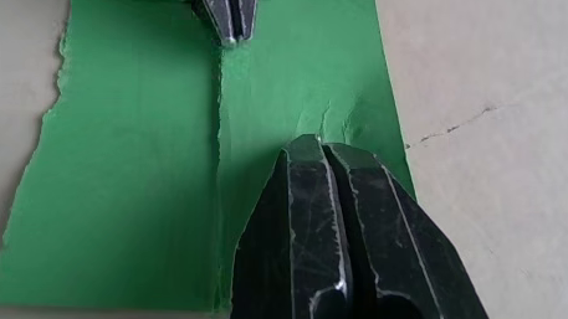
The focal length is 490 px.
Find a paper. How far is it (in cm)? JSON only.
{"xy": [168, 127], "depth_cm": 10.5}
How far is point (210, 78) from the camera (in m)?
0.112
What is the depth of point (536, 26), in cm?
12.2
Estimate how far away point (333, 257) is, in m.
0.061
